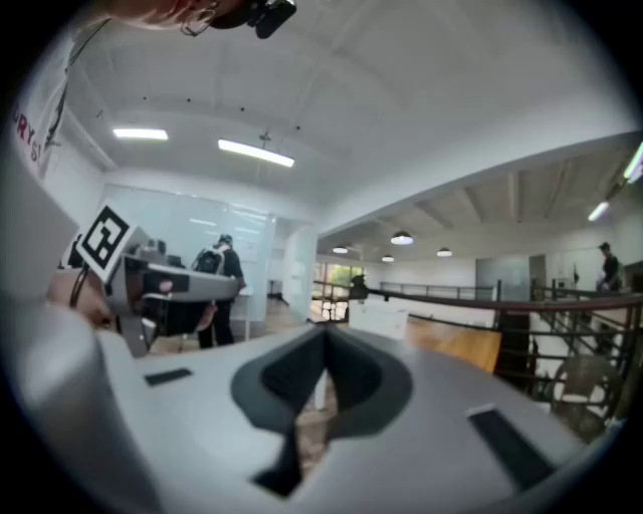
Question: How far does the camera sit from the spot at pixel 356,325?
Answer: 0.981 m, roughly.

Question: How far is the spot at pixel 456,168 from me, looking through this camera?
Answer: That's 0.885 m.

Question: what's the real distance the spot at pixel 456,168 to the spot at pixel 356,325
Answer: About 1.455 m, straight-line.

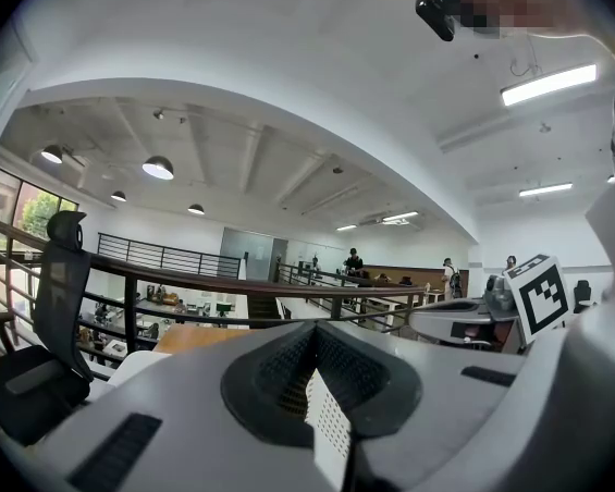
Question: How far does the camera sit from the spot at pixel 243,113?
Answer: 0.816 m, roughly.

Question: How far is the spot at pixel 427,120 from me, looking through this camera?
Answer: That's 1.695 m.

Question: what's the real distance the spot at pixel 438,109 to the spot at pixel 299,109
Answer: About 2.194 m, straight-line.

